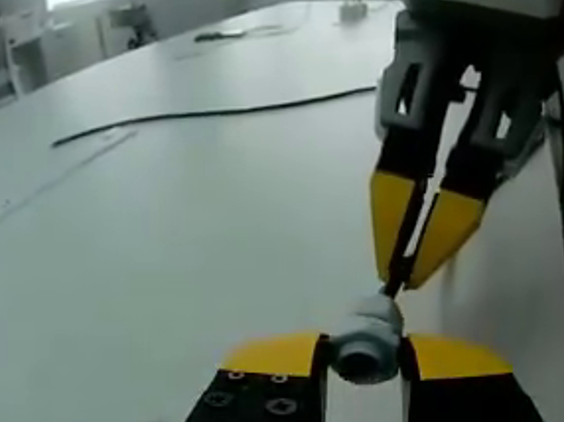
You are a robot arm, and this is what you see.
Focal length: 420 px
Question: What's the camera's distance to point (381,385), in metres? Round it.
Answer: 0.23 metres from the camera.

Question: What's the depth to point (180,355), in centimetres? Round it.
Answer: I'd say 26 centimetres.

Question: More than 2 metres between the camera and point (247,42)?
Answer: No.

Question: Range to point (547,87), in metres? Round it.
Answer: About 0.16 metres from the camera.

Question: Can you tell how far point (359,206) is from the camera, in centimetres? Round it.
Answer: The depth is 38 centimetres.

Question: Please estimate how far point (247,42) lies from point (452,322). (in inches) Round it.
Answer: About 41 inches, straight-line.

